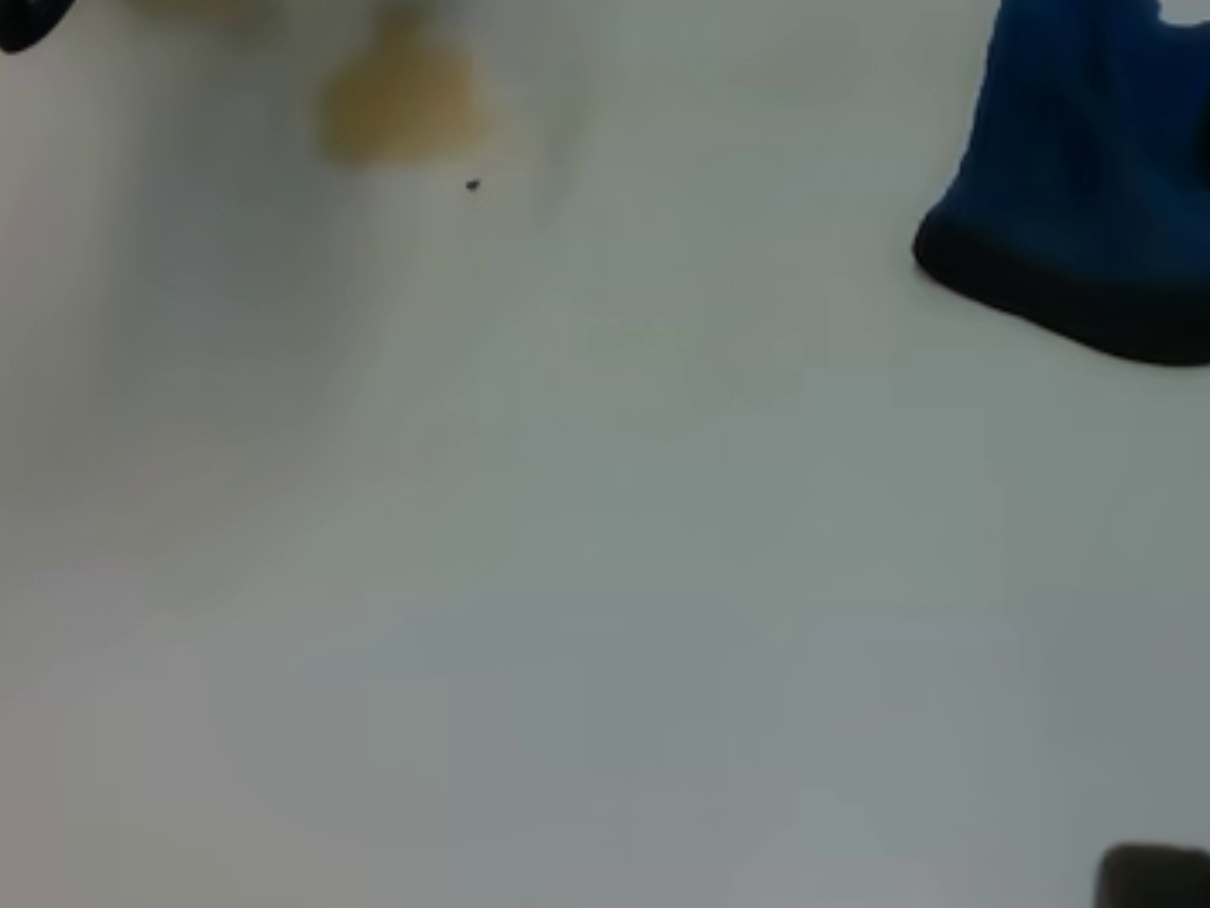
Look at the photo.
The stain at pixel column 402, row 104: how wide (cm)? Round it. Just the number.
4
